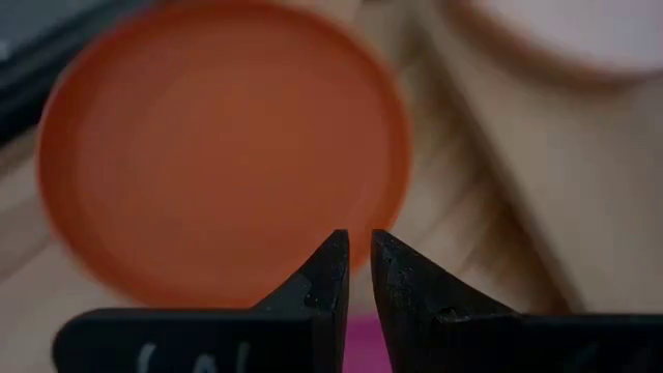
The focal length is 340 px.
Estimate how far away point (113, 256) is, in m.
0.17
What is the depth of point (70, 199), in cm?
17.1
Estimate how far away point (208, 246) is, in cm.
17.8
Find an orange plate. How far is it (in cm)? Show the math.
Pixel: (219, 145)
Endpoints: (37, 153), (409, 153)
Apparent size = 409 − 37 = 372 px
Real size ≈ 20.0 cm
Depth = focal length × real size ÷ apparent size = 340 × 20.0 ÷ 372 = 18.3 cm
